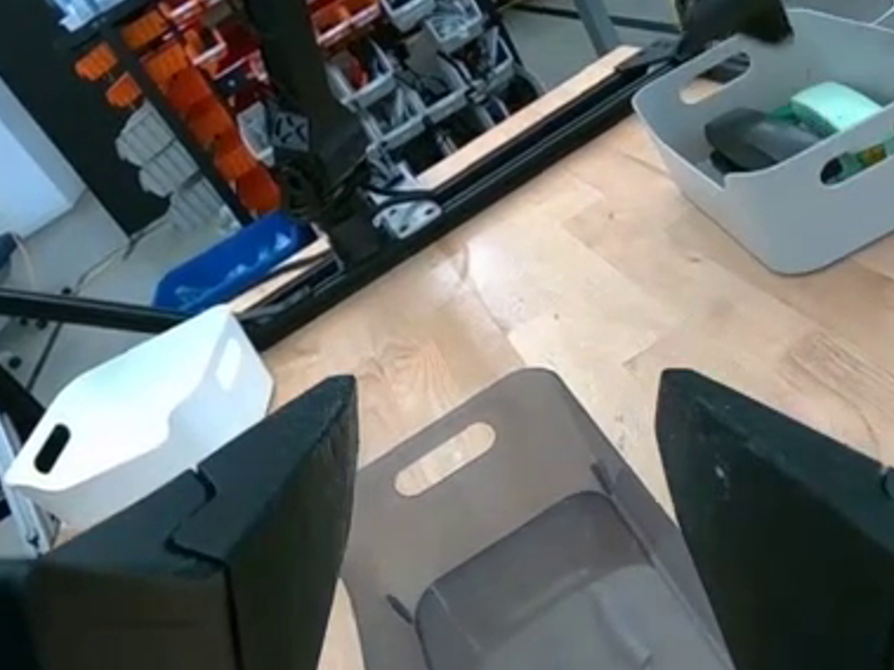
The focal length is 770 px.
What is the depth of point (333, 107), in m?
0.67
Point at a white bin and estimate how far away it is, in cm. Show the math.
Location: (211, 395)
Edges: (22, 490), (252, 350)
Size in the image = sqrt((252 - 22)**2 + (490 - 350)**2) = 269 px
Actual size ~ 20.4 cm
Distance from the camera = focal length * actual size / size in the image = 770 * 20.4 / 269 = 58.4 cm
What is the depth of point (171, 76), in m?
2.58
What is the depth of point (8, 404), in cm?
70.8
